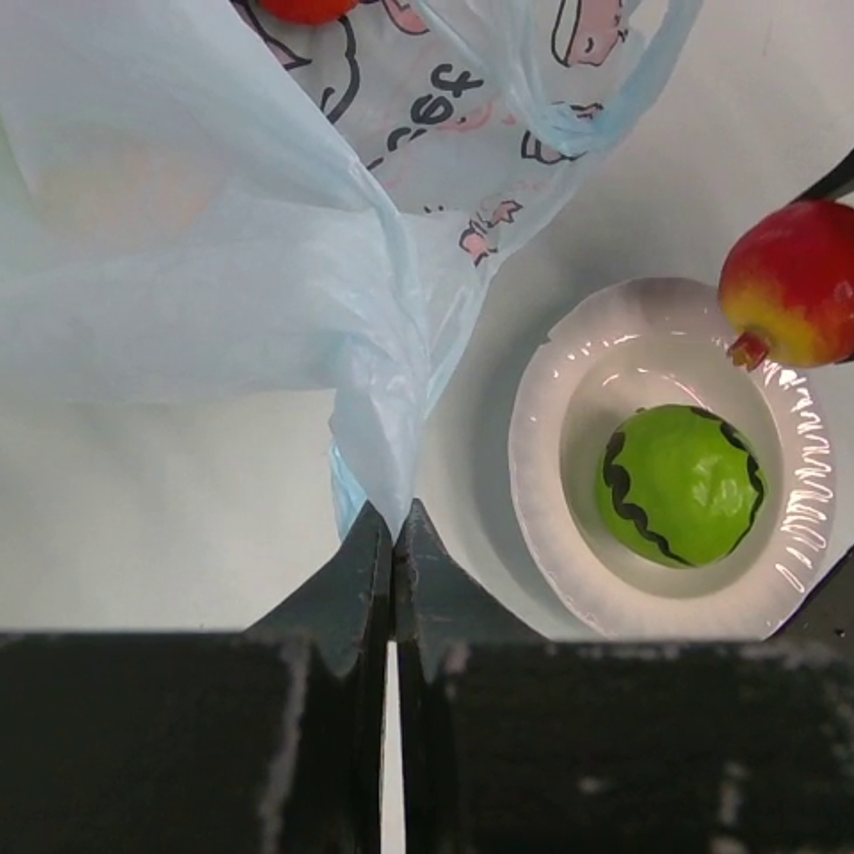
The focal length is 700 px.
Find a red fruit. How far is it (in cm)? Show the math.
Pixel: (812, 280)
Edges: (805, 201), (814, 365)
Span in pixels = √((814 − 805)² + (365 − 201)²) = 164 px
Physical span ≈ 7.2 cm
Distance = focal length × physical span / span in pixels = 700 × 7.2 / 164 = 30.7 cm
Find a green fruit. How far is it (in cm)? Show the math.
Pixel: (682, 488)
Edges: (607, 449), (753, 522)
Span in pixels = √((753 − 607)² + (522 − 449)²) = 163 px
Physical span ≈ 7.6 cm
Distance = focal length × physical span / span in pixels = 700 × 7.6 / 163 = 32.6 cm
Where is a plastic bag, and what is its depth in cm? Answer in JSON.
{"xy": [116, 200], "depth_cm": 29.9}
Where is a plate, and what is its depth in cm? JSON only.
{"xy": [641, 346], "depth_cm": 39.3}
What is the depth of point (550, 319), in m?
0.407
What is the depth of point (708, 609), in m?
0.369
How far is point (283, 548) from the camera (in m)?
0.345
